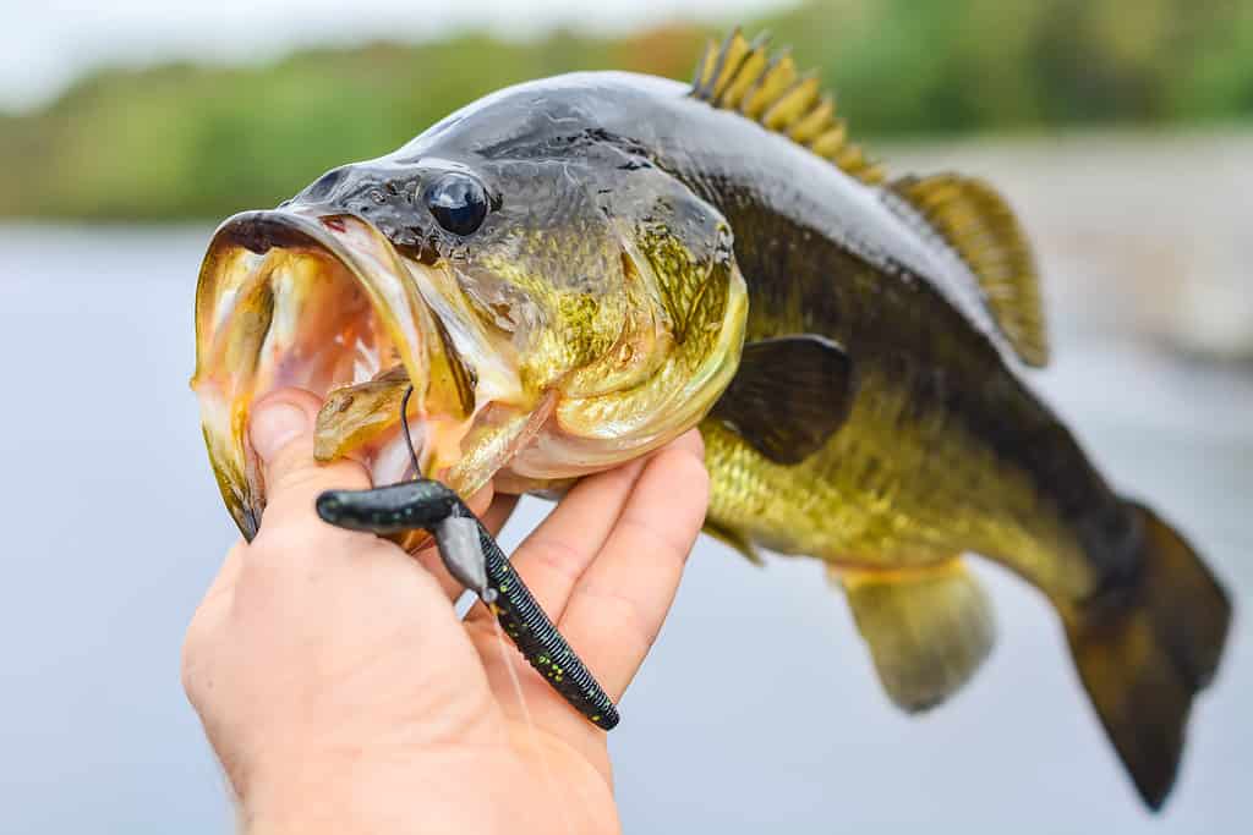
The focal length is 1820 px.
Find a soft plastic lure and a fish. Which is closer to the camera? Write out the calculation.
Soft plastic lure: at (475, 573), depth ≈ 45.7 cm
Fish: at (733, 338), depth ≈ 57.8 cm
Comparison: 45.7 < 57.8
Closer: soft plastic lure
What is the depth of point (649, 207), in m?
0.565
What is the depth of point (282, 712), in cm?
46.3
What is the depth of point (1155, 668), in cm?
82.2
